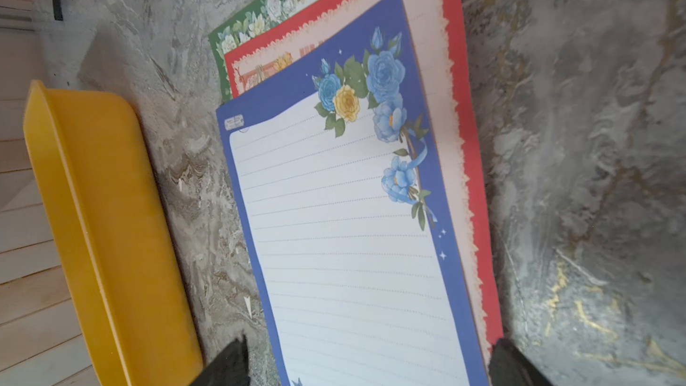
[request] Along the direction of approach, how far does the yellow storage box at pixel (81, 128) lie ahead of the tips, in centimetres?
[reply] 21 centimeters.
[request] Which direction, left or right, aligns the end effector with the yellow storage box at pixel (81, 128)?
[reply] Left.
